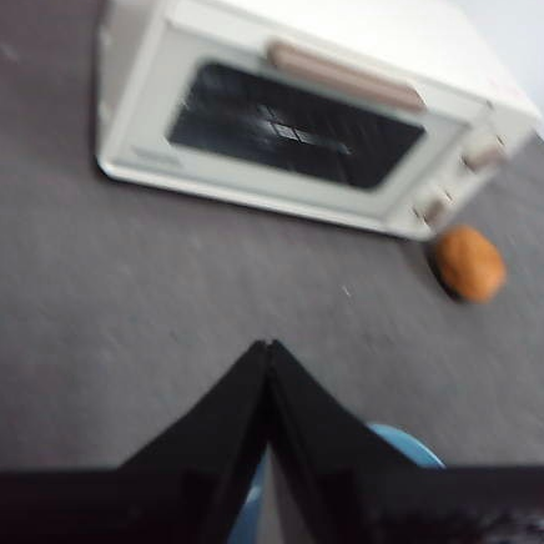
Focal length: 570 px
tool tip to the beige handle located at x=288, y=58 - 32 centimeters
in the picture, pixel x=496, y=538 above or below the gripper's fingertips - below
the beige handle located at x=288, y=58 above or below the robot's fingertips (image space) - above
